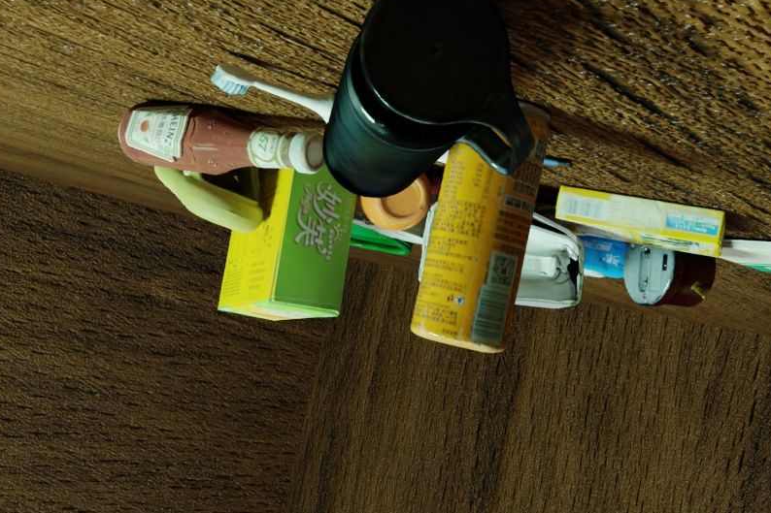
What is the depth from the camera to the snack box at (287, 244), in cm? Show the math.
Edges: (287, 169), (287, 319)
True size across the view ≈ 14.9 cm
Apparent size = 319 - 169 = 150 px
Focal length ≈ 890 px
Depth = focal length × true size / apparent size = 890 × 14.9 / 150 = 88.4 cm
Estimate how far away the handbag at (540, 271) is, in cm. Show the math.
Edges: (422, 248), (583, 265)
True size across the view ≈ 15.5 cm
Apparent size = √((583 - 422)² + (265 - 248)²) = 162 px
Depth = focal length × true size / apparent size = 890 × 15.5 / 162 = 85.2 cm
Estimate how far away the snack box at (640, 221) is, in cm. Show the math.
Edges: (555, 207), (723, 234)
True size across the view ≈ 14.9 cm
Apparent size = √((723 - 555)² + (234 - 207)²) = 170 px
Depth = focal length × true size / apparent size = 890 × 14.9 / 170 = 78.0 cm
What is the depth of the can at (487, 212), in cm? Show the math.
Edges: (522, 103), (469, 350)
True size across the view ≈ 15.1 cm
Apparent size = √((522 - 469)² + (350 - 103)²) = 253 px
Depth = focal length × true size / apparent size = 890 × 15.1 / 253 = 53.1 cm
